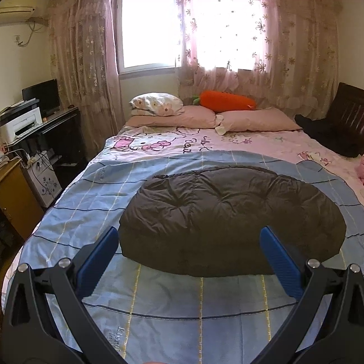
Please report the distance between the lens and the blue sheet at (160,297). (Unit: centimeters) The blue sheet at (160,297) sits about 32.5 centimeters away.
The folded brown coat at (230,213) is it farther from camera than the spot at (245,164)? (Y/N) N.
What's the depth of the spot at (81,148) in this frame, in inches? The camera is 66.7 inches from the spot at (81,148).
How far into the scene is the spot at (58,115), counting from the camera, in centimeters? Roughly 126.6 centimeters from the viewpoint.
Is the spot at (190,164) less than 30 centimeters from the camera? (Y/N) N.
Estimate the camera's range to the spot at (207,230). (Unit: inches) 14.3 inches or so.
